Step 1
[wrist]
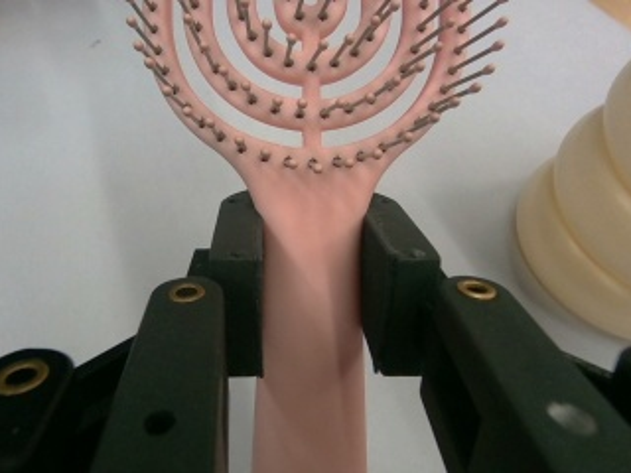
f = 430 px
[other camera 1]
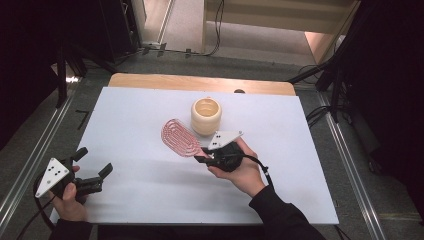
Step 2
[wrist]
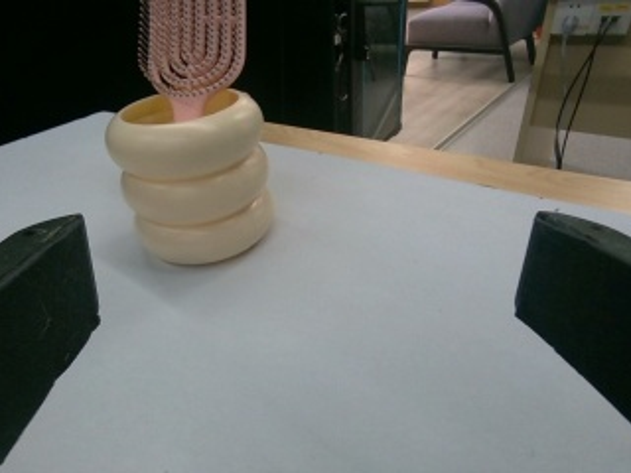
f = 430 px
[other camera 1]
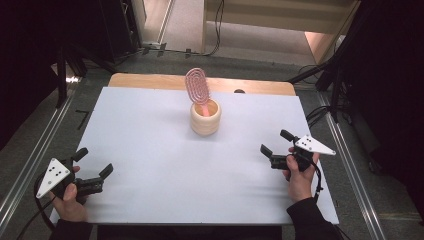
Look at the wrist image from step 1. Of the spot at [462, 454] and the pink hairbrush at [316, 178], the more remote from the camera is the pink hairbrush at [316, 178].
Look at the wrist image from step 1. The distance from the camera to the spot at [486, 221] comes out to 23 centimetres.
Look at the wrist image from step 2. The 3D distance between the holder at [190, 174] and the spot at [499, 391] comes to 19 centimetres.
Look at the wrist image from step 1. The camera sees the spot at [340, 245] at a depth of 9 centimetres.
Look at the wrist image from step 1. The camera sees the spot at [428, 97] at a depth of 9 centimetres.
